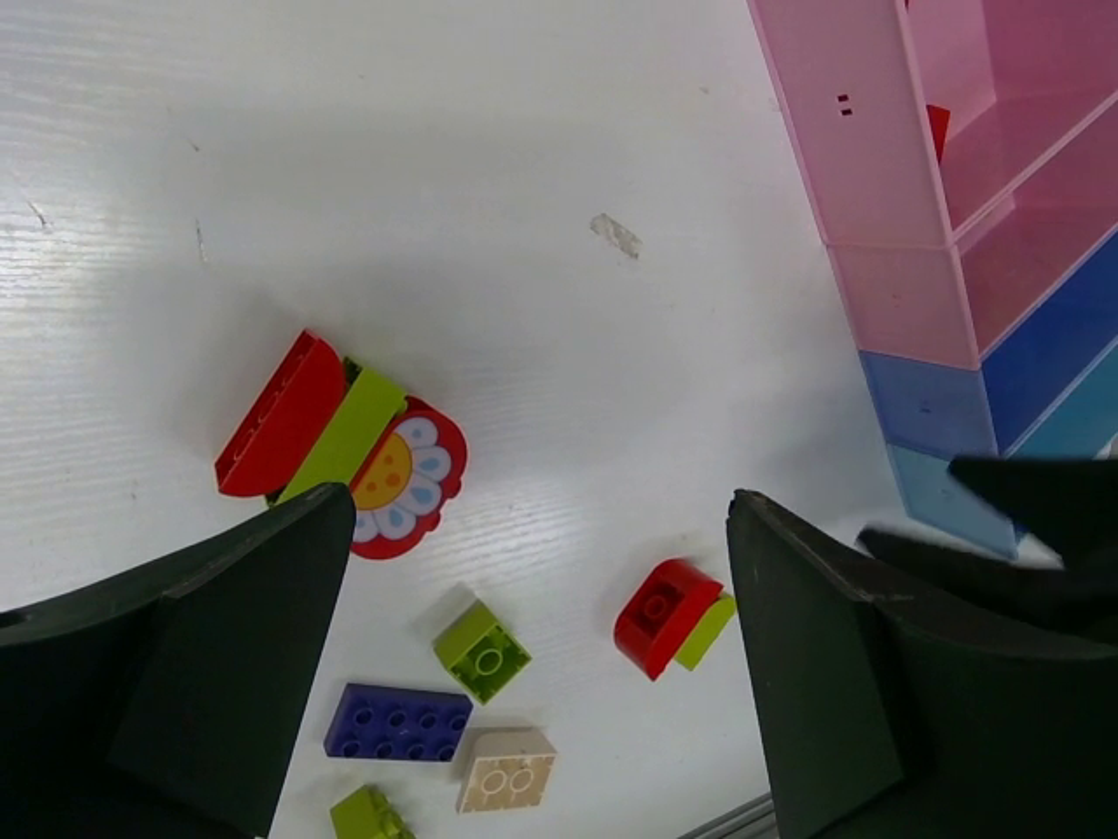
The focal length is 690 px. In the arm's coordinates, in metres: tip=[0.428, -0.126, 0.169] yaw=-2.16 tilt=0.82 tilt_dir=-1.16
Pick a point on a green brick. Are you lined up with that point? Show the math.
Green brick: pixel (479, 651)
Where the gripper would land if it went straight down: (379, 407)
Offset right in the picture ~ 0.045 m
Offset up in the picture ~ -0.121 m
Picture right, in the arm's axes = (cos(yaw), sin(yaw)) = (cos(-2.16), sin(-2.16)) = (-0.556, -0.831)
Picture up, in the arm's axes = (-sin(yaw), cos(yaw)) = (0.831, -0.556)
Move = offset right * picture right + offset up * picture up = 0.045 * (-0.556, -0.831) + (-0.121) * (0.831, -0.556) = (-0.126, 0.030) m
Target = tip + move = (0.428, -0.126) + (-0.126, 0.030) = (0.302, -0.096) m
Distance to move = sqrt((-0.126)**2 + 0.030**2) = 0.130 m
Lined up (within 0.02 m)? 0.130 >= 0.02, so no
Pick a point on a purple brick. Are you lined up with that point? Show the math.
Purple brick: pixel (381, 724)
Where the gripper would land if it went straight down: (379, 407)
Offset right in the picture ~ 0.000 m
Offset up in the picture ~ -0.151 m
Picture right, in the arm's axes = (cos(yaw), sin(yaw)) = (cos(-2.16), sin(-2.16)) = (-0.556, -0.831)
Picture up, in the arm's axes = (-sin(yaw), cos(yaw)) = (0.831, -0.556)
Move = offset right * picture right + offset up * picture up = 0.000 * (-0.556, -0.831) + (-0.151) * (0.831, -0.556) = (-0.125, 0.084) m
Target = tip + move = (0.428, -0.126) + (-0.125, 0.084) = (0.303, -0.042) m
Distance to move = sqrt((-0.125)**2 + 0.084**2) = 0.151 m
Lined up (within 0.02 m)? 0.151 >= 0.02, so no
